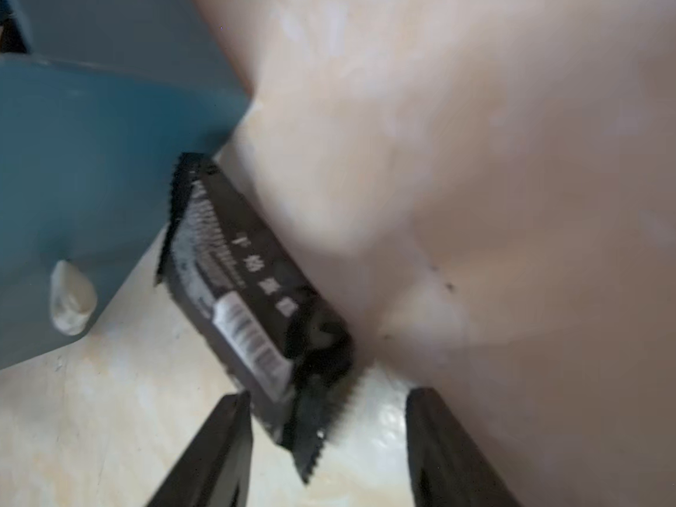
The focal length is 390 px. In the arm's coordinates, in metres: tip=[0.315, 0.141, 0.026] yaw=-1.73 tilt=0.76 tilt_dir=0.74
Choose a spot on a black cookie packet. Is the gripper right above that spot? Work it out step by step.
Black cookie packet: at (275, 333)
Going straight down, the gripper lands at: (365, 393)
Gap right in the picture ≈ -0.016 m
Gap up in the picture ≈ 0.017 m
Picture right, in the arm's axes = (cos(yaw), sin(yaw)) = (cos(-1.73), sin(-1.73)) = (-0.159, -0.987)
Picture up, in the arm's axes = (-sin(yaw), cos(yaw)) = (0.987, -0.159)
Move = gap right × picture right + gap up × picture up = -0.016 × (-0.159, -0.987) + 0.017 × (0.987, -0.159) = (0.019, 0.013) m
New position = tip + move = (0.315, 0.141) + (0.019, 0.013) = (0.334, 0.154) m
Length of the move = √(0.019² + 0.013²) = 0.023 m
Lined up (within 0.02 m)? 0.023 ≥ 0.02, so no
